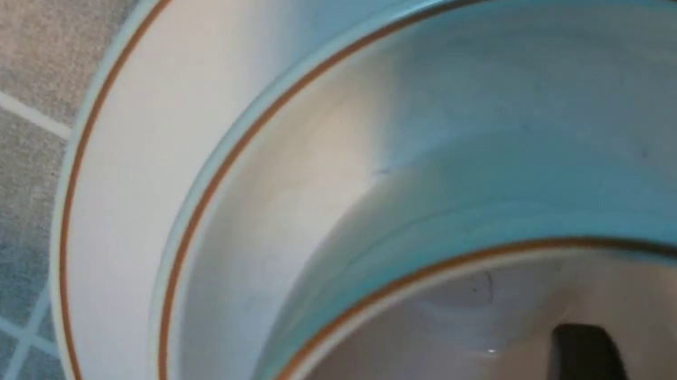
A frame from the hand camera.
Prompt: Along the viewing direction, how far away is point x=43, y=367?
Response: 0.181 metres.

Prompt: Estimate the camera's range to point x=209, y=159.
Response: 0.148 metres.

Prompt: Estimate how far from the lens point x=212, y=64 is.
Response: 0.141 metres.

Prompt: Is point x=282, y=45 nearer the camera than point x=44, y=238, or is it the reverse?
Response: Point x=282, y=45.

